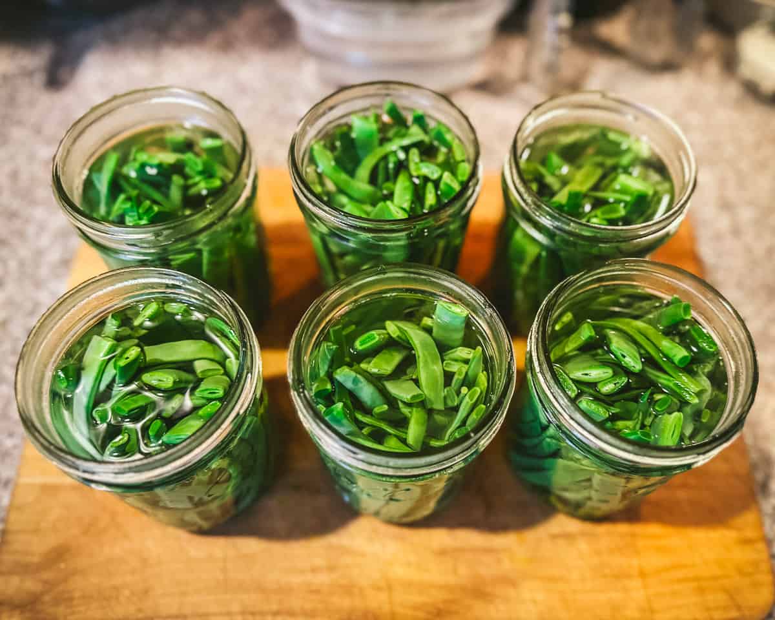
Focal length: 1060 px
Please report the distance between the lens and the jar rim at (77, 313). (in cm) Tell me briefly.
Around 38.4 centimetres.
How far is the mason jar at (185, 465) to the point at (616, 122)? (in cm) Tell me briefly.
Roughly 22.9 centimetres in a straight line.
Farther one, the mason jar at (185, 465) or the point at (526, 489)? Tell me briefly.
It's the point at (526, 489).
